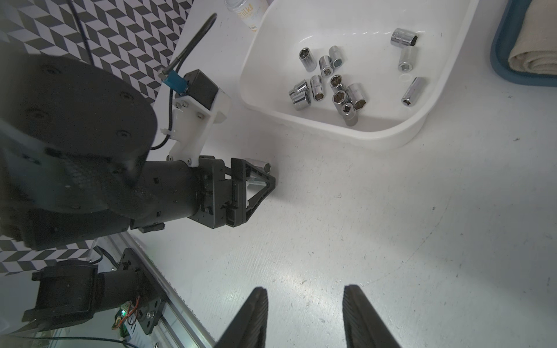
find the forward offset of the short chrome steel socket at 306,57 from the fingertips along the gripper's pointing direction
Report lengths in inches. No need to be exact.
10
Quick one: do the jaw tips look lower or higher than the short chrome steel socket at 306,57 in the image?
lower
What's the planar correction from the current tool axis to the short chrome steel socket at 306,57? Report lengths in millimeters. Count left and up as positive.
(-20, 109)
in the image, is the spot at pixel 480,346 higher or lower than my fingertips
lower
